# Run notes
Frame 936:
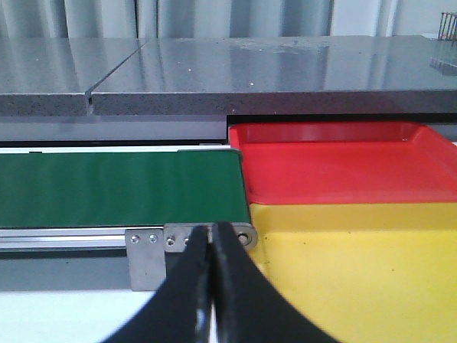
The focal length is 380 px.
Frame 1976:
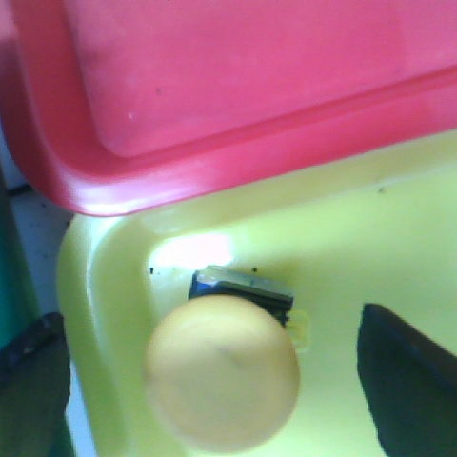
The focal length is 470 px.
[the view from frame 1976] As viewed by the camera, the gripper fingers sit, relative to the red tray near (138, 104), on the right.
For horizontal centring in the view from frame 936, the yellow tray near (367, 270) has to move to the left.
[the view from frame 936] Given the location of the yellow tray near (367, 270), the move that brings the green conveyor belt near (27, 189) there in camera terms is 337 mm to the right, 75 mm down and 16 mm back.
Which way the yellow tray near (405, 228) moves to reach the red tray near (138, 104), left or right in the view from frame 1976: left.
